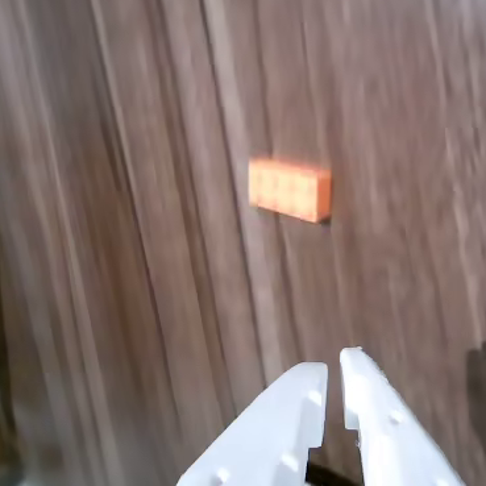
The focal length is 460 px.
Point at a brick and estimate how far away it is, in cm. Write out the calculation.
Location: (290, 187)
Endpoints: (283, 214), (296, 163)
Size in the image = √((296 − 283)² + (214 − 163)²) = 53 px
True size ≈ 1.9 cm
Distance = focal length × true size ÷ size in the image = 460 × 1.9 ÷ 53 = 16.5 cm
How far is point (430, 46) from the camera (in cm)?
12.9
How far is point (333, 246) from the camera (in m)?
0.162
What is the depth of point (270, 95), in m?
0.168
